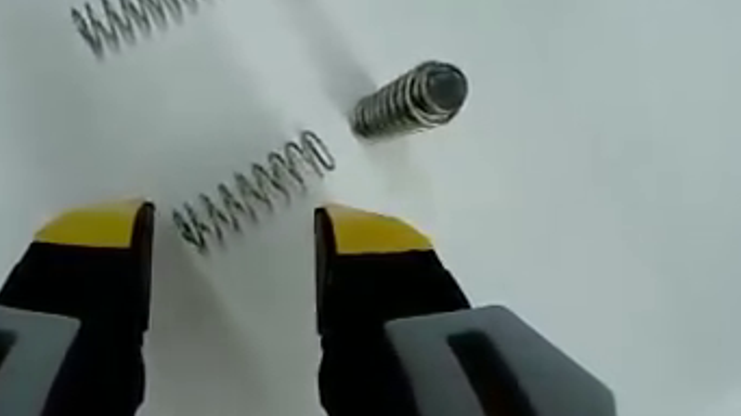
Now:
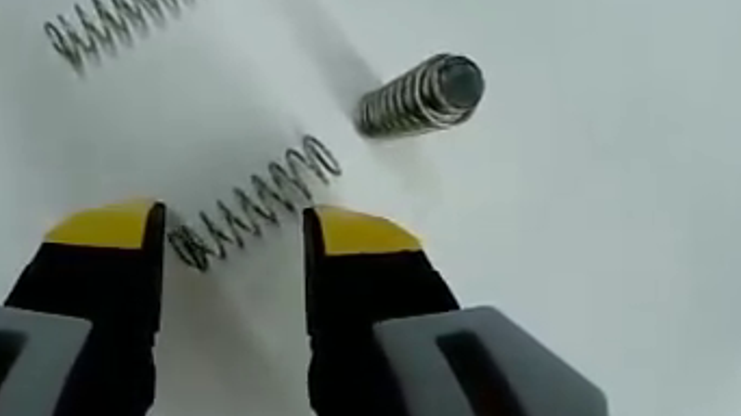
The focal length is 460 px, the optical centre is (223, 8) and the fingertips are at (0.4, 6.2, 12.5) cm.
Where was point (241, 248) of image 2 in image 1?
[237, 231]
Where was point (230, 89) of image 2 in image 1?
[238, 85]
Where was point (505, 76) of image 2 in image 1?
[494, 86]
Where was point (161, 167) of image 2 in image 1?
[166, 155]
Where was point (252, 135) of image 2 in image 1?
[255, 128]
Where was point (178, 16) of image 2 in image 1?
[195, 12]
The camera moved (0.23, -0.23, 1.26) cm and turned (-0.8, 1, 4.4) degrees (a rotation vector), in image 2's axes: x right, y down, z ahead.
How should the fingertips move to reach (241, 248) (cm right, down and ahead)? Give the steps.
In image 1: (237, 231)
Lens distortion: too large to triangulate
Depth by eye ≈ 12.3 cm
Right of the camera ≈ 0.5 cm
Down from the camera ≈ 7.1 cm
From the fingertips = (right, down, depth) - fingertips = (0.5, 7.1, 12.3) - (0.4, 6.2, 12.5) = (0.1, 0.9, -0.2) cm
Would closing now pinch that exact spot? yes
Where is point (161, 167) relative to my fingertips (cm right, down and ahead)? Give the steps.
In image 1: (166, 155)
Lens distortion: too large to triangulate
Depth by eye ≈ 13.2 cm
Right of the camera ≈ -1.9 cm
Down from the camera ≈ 4.8 cm
From the fingertips = (right, down, depth) - fingertips = (-1.9, 4.8, 13.2) - (0.4, 6.2, 12.5) = (-2.3, -1.4, 0.7) cm
Would closing now pinch that exact spot? maybe
